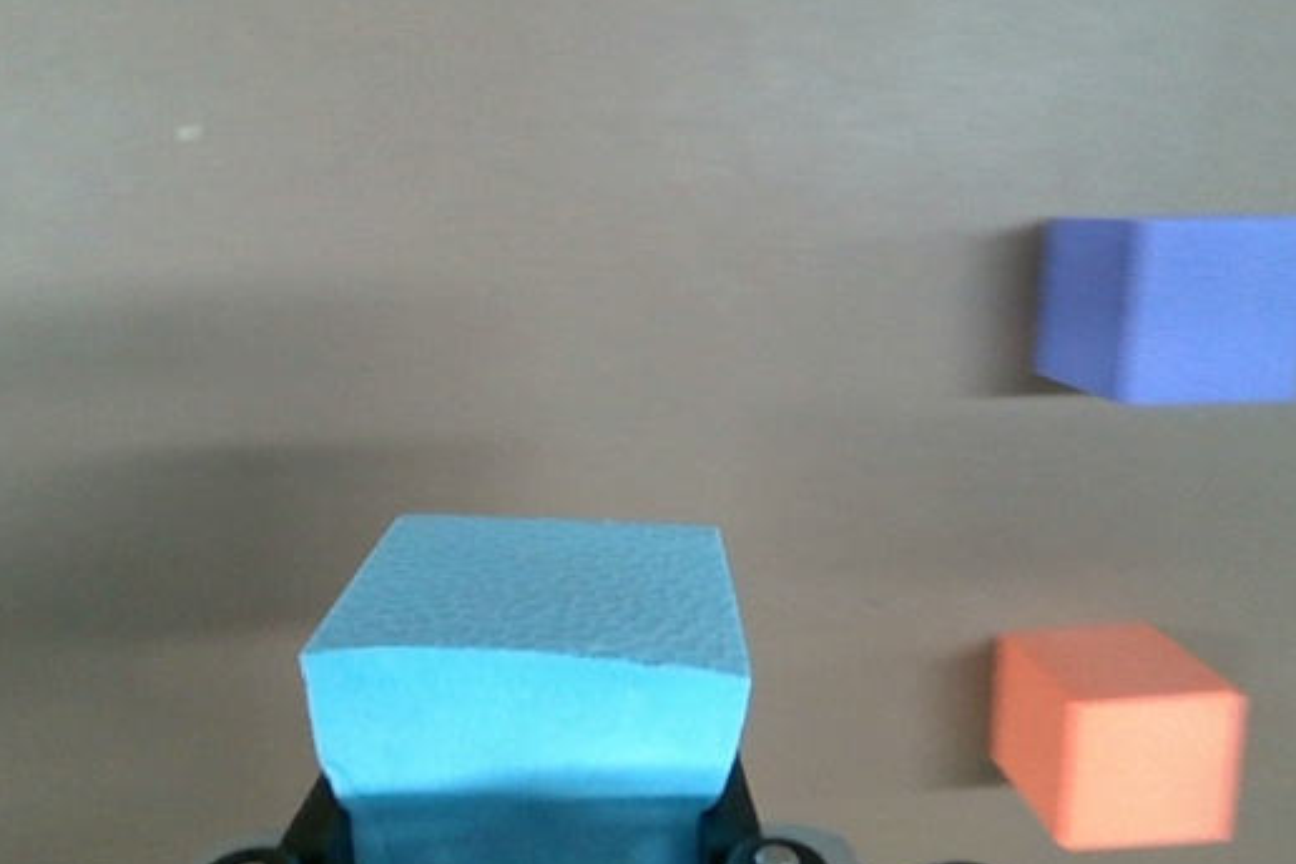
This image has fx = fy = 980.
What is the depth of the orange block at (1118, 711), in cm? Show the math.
Actual size ~ 8.5 cm
Edges: (1118, 626), (1118, 850)
Size in the image = 850 - 626 = 224 px
Depth = focal length * actual size / size in the image = 980 * 8.5 / 224 = 37.2 cm
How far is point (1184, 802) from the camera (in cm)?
35.3
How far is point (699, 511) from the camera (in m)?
0.38
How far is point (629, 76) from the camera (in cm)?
34.1
